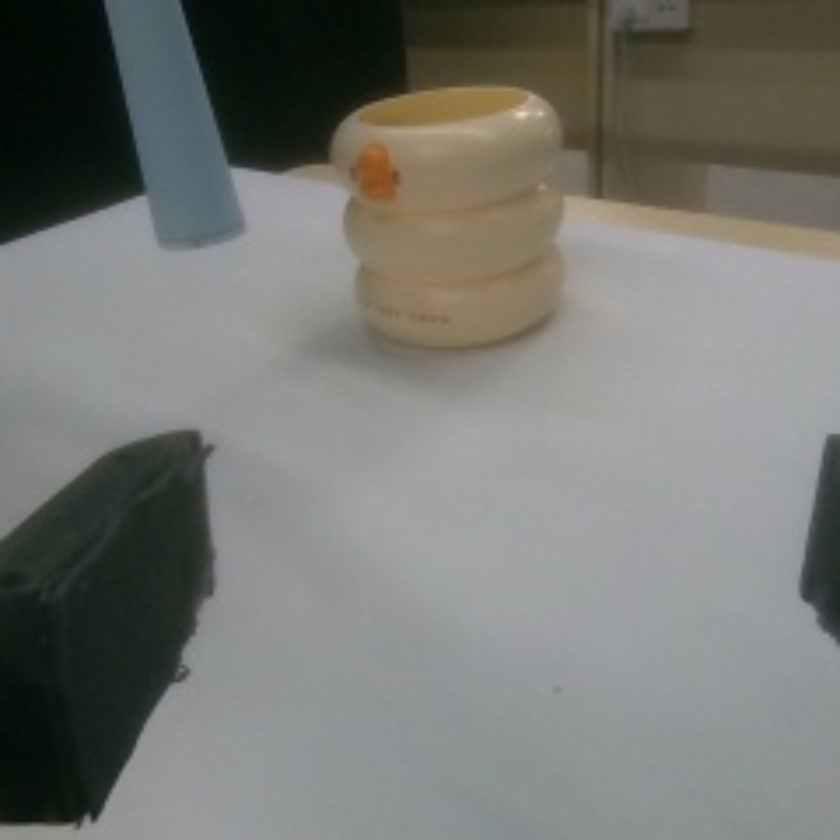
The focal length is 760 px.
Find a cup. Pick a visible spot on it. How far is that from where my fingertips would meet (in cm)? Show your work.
Where the fingertips would meet: at (496, 478), depth ~ 11.2 cm
Cup: at (456, 215), depth ~ 31.6 cm
Ahead = object depth - fingertip depth = 31.6 - 11.2 = 20.4 cm
Right of the fingertips ~ 0.0 cm
Down from the fingertips ~ -9.4 cm
Straight-line distance = sqrt(ahead**2 + right**2 + down**2) = sqrt(20.4**2 + 0.0**2 + (-9.4)**2) = 22.5 cm
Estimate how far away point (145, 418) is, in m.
0.329
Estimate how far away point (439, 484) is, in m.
0.271
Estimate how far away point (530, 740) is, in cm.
18.5
